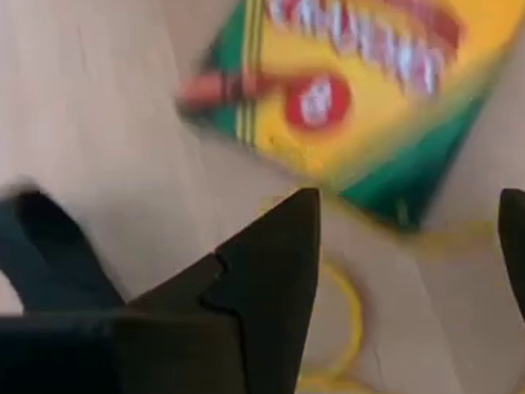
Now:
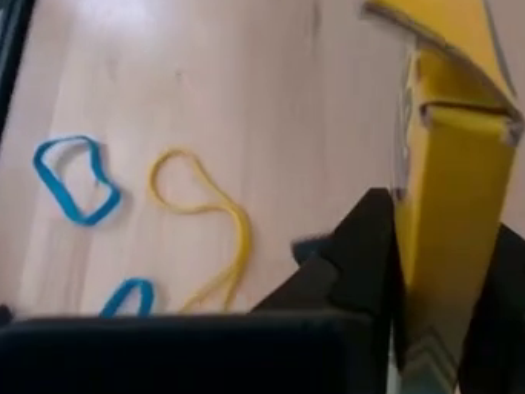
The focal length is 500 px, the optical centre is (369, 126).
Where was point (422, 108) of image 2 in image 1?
moved
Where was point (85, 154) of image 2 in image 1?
out of view
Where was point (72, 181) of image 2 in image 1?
out of view
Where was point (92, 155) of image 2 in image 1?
out of view
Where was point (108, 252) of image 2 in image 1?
out of view
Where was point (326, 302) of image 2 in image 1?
on the gripper
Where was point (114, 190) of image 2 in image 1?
out of view
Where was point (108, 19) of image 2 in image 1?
out of view
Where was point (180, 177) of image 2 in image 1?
out of view
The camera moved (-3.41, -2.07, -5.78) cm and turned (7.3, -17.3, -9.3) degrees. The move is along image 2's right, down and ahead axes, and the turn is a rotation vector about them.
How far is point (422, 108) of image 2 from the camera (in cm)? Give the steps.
Match in image 1: it moved, so can't triangulate
Estimated depth ≈ 5.4 cm
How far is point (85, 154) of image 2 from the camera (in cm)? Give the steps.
Match in image 1: out of view, so can't triangulate
Estimated depth ≈ 29.3 cm
